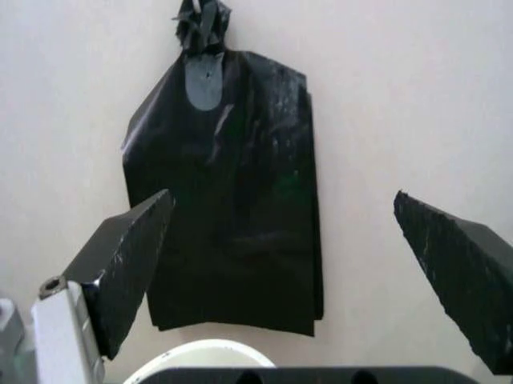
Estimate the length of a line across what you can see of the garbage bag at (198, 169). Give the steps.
Real size ≈ 30.6 cm
Edge pixels: (125, 174), (314, 163)
Size in the image = sqrt((314 - 125)^2 + (174 - 163)^2) = 189 px
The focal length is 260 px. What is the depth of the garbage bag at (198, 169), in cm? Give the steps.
Depth = focal length * real size / size in the image = 260 * 30.6 / 189 = 42.1 cm
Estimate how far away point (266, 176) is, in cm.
40.2
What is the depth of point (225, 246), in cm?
43.9
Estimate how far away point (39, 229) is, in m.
0.55
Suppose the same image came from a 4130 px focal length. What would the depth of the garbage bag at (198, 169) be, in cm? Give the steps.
Depth = focal length * real size / size in the image = 4130 * 30.6 / 189 = 668.7 cm
